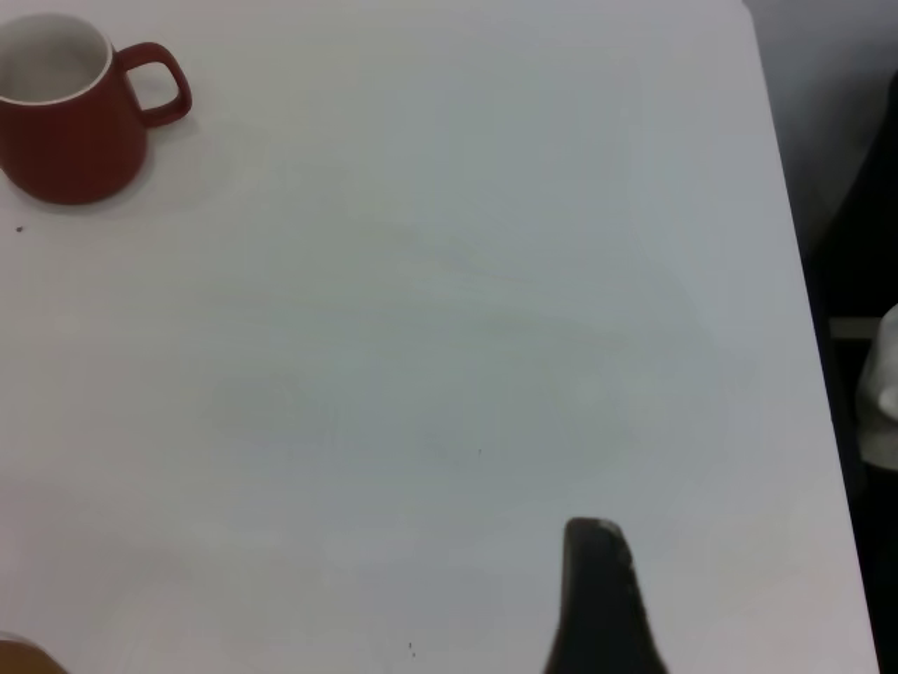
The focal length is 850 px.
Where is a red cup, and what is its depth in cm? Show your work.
Pixel: (72, 108)
Opposite edges: (96, 28), (96, 201)
Span in the image = 201 - 28 = 173 px
Real span ≈ 10.4 cm
Distance from the camera = focal length * real span / span in the image = 850 * 10.4 / 173 = 51.1 cm
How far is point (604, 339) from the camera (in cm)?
53.8
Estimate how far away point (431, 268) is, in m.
0.55
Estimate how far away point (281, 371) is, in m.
0.51
